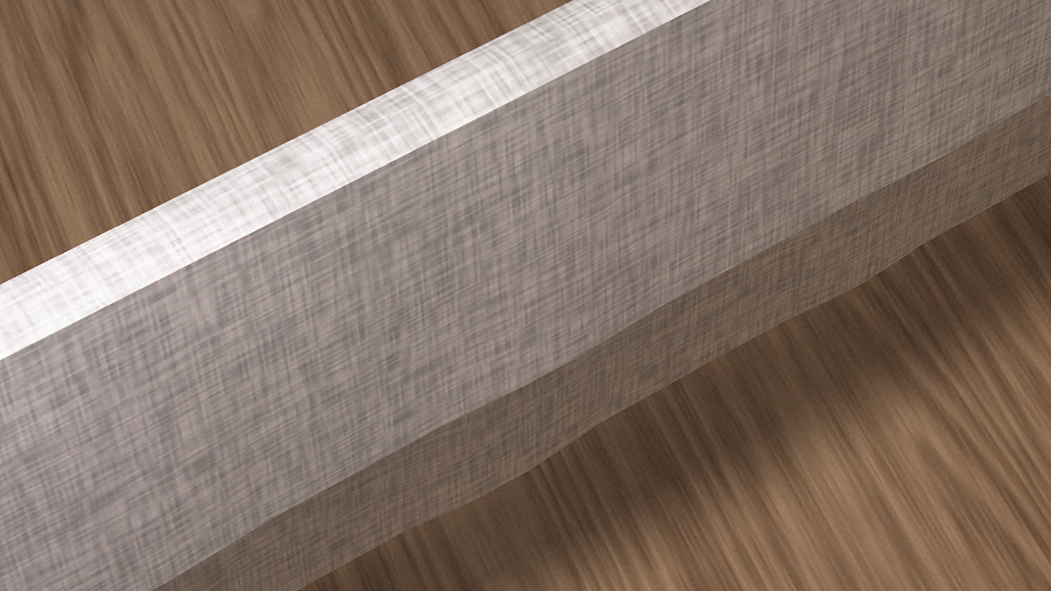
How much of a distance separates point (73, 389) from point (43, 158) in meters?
0.36

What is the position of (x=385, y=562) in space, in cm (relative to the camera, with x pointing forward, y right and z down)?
(81.2, -4.2, 8.0)

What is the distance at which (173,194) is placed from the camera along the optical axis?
904 mm

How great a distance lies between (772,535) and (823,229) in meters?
0.12

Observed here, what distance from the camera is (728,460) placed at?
0.83 meters

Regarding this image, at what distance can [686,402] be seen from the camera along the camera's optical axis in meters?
0.85

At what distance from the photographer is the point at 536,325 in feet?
2.12

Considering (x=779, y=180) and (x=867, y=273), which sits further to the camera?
(x=867, y=273)

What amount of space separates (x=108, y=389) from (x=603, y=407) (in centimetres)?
20.9

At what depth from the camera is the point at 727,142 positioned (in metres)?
0.64

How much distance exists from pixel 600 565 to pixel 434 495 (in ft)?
0.33

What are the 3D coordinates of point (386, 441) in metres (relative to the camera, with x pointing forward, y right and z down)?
(0.644, -0.033, 0.035)

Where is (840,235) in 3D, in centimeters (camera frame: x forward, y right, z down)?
(75.4, 8.8, -1.7)

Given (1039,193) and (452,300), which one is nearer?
(452,300)

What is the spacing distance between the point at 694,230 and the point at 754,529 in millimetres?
181

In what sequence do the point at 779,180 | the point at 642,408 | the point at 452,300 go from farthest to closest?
the point at 642,408
the point at 779,180
the point at 452,300

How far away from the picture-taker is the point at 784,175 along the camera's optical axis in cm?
66.8

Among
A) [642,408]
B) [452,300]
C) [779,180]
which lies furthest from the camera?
[642,408]

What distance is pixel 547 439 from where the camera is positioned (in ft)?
2.42

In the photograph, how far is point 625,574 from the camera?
2.650ft

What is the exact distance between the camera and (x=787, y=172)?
66.8cm

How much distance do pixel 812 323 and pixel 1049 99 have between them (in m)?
0.13
